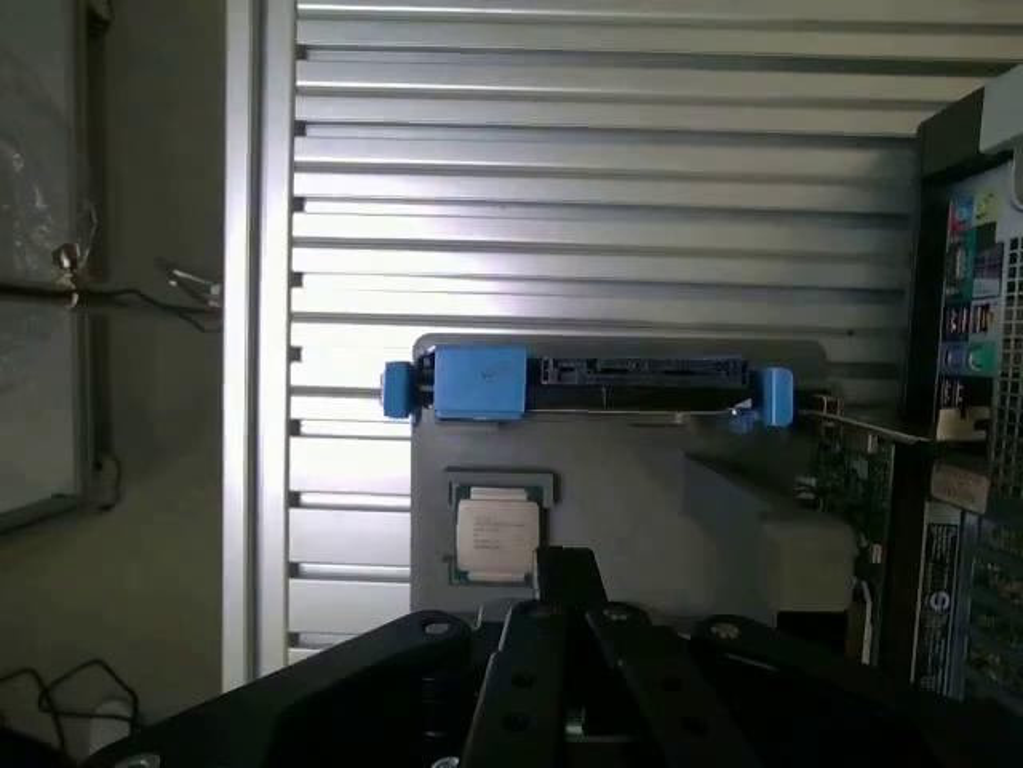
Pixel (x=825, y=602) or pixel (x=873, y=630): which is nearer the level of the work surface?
Pixel (x=873, y=630) is lower.
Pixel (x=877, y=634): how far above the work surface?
It's 0.080m up.
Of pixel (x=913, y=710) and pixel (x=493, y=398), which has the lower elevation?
It's pixel (x=493, y=398).
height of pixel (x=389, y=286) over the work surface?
Its height is 0.000m.
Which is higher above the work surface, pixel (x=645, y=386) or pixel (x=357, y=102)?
It's pixel (x=645, y=386).
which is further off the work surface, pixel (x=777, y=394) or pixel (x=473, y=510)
It's pixel (x=777, y=394).
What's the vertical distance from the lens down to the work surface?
The camera is at 0.337m.
